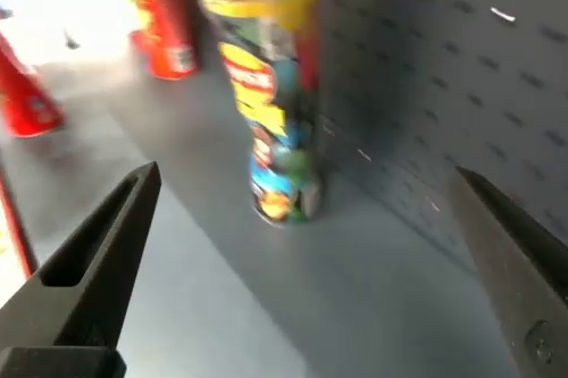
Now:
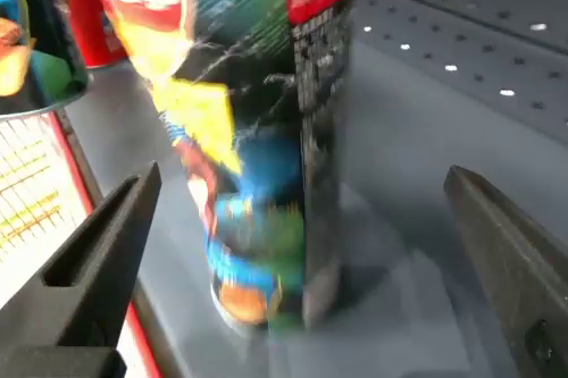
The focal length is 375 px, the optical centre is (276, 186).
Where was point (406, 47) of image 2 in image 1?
hidden
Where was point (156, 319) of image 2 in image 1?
hidden
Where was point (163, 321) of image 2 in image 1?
hidden
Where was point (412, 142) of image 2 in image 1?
hidden
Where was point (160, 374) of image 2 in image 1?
hidden
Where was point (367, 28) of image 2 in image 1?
hidden
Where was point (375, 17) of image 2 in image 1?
hidden
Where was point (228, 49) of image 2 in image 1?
moved
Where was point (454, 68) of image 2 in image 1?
hidden
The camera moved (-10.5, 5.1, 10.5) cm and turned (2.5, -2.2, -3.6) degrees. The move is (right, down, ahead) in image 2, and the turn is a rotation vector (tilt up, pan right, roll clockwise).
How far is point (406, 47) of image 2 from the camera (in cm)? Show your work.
Same point in image 1: hidden, so can't triangulate
Estimated depth ≈ 35.5 cm
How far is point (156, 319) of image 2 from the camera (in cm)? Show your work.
Same point in image 1: hidden, so can't triangulate
Estimated depth ≈ 20.4 cm
